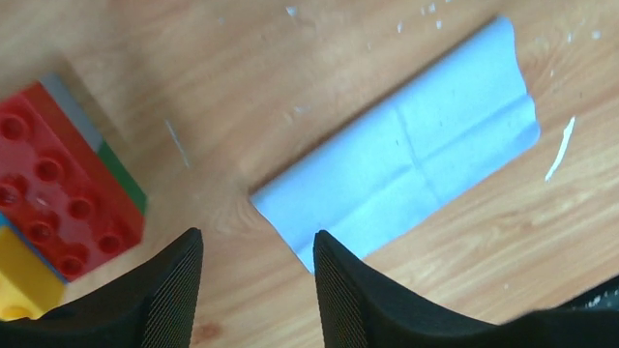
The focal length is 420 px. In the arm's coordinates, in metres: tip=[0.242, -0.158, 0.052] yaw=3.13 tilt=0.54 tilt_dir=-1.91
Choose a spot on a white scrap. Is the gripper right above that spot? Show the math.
White scrap: at (570, 127)
Spot straight below the gripper: (237, 189)
Offset right in the picture ≈ 0.172 m
Offset up in the picture ≈ 0.025 m
Picture right, in the arm's axes = (cos(yaw), sin(yaw)) = (cos(3.13), sin(3.13)) = (-1.000, 0.012)
Picture up, in the arm's axes = (-sin(yaw), cos(yaw)) = (-0.012, -1.000)
Move = offset right · picture right + offset up · picture up = 0.172 · (-1.000, 0.012) + 0.025 · (-0.012, -1.000) = (-0.172, -0.023) m
Target = tip + move = (0.242, -0.158) + (-0.172, -0.023) = (0.070, -0.181) m
Distance to move = √((-0.172)² + (-0.023)²) = 0.174 m
Lined up (within 0.02 m)? 0.174 ≥ 0.02, so no
